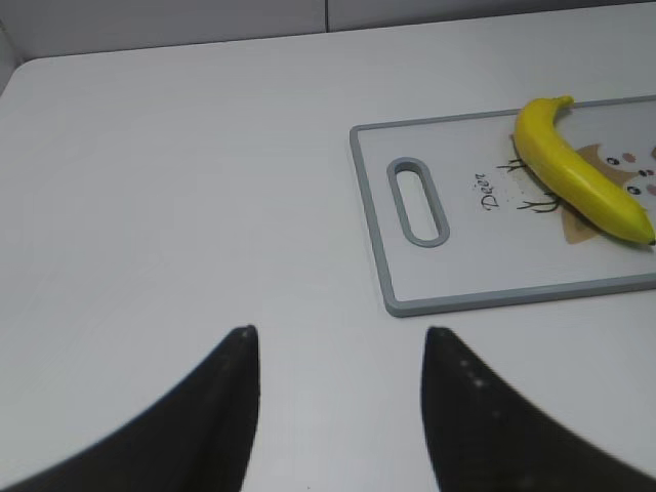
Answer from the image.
<question>Quick sanity check: is the board at pixel (410, 297) closer than 20 in to the end effector tips? Yes or no?</question>
<answer>Yes.</answer>
